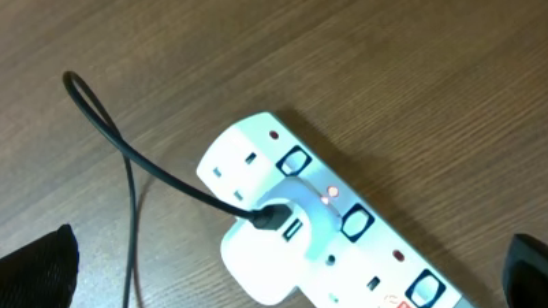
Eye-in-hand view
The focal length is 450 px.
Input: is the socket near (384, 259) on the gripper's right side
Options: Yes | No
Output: Yes
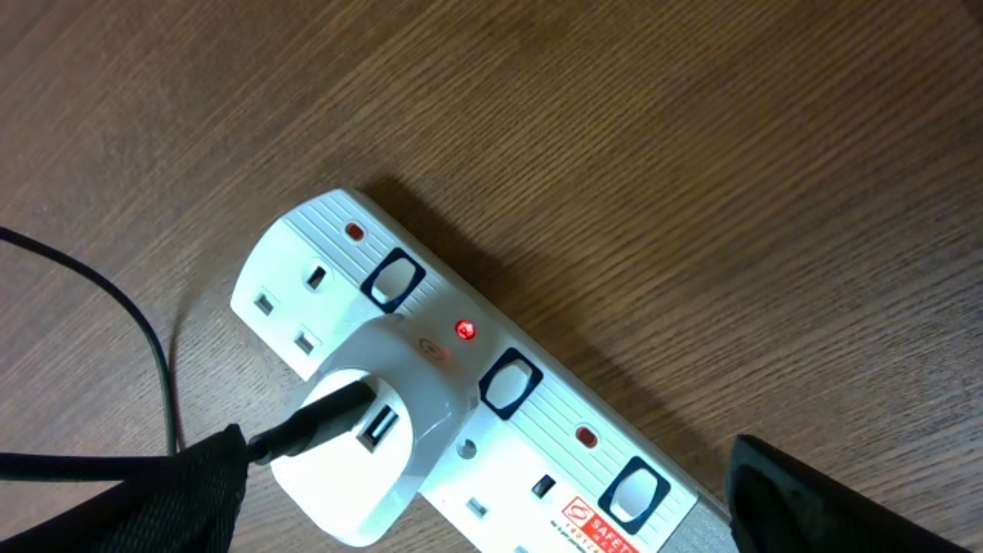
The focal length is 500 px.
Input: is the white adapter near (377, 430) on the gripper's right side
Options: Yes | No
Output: No
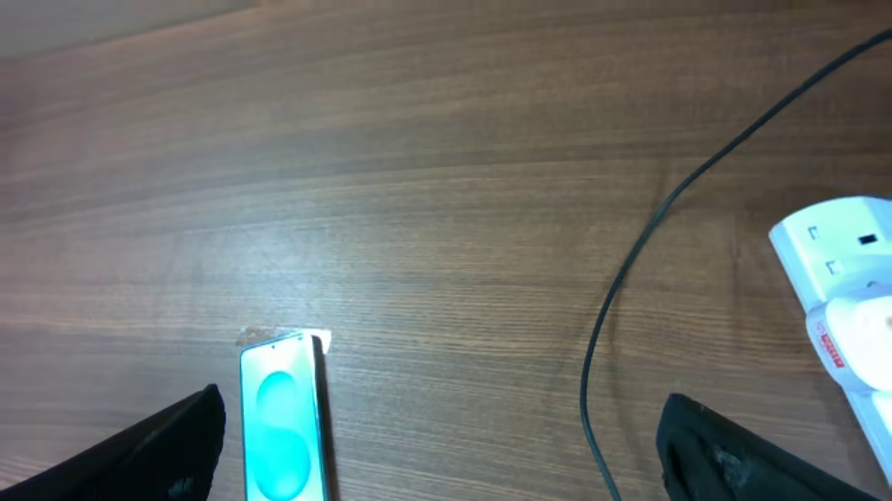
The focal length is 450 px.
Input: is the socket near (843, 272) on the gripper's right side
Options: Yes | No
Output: Yes
